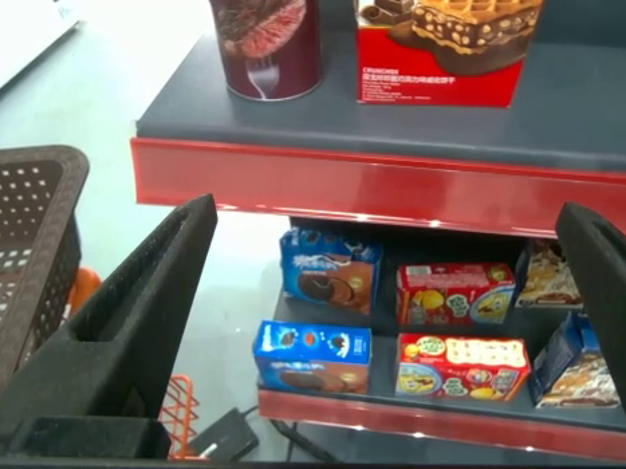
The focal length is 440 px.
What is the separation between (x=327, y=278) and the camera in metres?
0.612

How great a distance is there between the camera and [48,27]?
2370mm

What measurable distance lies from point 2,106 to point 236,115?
2308mm

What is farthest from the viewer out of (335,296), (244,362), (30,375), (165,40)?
(165,40)

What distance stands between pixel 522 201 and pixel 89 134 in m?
2.030

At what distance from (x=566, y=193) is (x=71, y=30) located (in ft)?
9.468

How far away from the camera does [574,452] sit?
54.0cm

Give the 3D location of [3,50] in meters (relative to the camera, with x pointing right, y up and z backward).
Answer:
(-1.421, 0.850, -2.139)

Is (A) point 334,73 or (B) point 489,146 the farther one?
(A) point 334,73

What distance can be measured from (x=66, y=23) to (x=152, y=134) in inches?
107.95

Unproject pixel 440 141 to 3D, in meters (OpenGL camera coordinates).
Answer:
(0.073, 0.053, -0.244)

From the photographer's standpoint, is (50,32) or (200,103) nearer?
(200,103)

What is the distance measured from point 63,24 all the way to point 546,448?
2.890 meters

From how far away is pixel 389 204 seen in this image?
25.5cm

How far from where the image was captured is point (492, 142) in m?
0.241

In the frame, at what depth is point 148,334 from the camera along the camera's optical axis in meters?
0.090

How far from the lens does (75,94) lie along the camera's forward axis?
2112 mm

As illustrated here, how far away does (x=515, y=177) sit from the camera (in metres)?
0.235

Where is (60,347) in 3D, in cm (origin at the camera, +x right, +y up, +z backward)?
(-4.4, -2.0, -8.1)

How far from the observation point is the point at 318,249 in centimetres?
60.5

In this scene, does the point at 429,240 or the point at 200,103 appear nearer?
the point at 200,103

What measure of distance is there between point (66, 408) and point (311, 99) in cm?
23.7

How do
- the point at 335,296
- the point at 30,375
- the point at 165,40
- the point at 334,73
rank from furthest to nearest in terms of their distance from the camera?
the point at 165,40
the point at 335,296
the point at 334,73
the point at 30,375
